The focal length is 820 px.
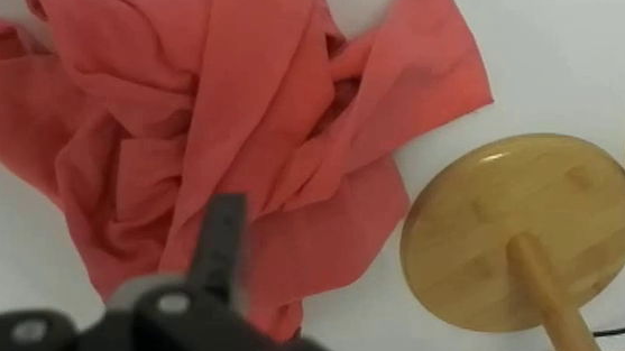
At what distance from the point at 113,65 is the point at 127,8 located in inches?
1.12

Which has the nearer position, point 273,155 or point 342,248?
point 273,155

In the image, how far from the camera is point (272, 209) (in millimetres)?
430

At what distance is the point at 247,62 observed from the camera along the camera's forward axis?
410 mm

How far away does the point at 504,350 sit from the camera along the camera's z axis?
62.6 cm

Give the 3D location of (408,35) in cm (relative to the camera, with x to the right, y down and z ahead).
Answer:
(5.2, -7.5, 43.7)

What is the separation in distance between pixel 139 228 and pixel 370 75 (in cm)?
15.0

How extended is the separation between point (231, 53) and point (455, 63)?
13.7 cm

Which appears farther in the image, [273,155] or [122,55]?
[273,155]

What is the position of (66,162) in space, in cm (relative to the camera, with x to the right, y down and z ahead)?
(-12.9, -0.7, 43.1)

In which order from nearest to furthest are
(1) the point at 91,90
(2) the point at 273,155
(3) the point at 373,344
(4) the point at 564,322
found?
(1) the point at 91,90
(2) the point at 273,155
(4) the point at 564,322
(3) the point at 373,344

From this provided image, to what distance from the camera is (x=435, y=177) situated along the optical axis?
0.530m

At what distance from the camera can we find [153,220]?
446 mm

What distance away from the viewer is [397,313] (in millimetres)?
591

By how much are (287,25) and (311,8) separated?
19 millimetres

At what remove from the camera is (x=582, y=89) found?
505 millimetres

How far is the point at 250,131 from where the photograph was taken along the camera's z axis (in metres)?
0.413

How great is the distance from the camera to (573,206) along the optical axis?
0.535 metres

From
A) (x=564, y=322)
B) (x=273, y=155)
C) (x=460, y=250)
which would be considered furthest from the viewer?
(x=460, y=250)

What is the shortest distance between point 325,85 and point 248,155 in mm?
55

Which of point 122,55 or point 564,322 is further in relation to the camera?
point 564,322

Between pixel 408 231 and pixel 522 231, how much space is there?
74 mm

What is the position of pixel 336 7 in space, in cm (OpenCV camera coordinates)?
(1.3, -9.5, 45.8)
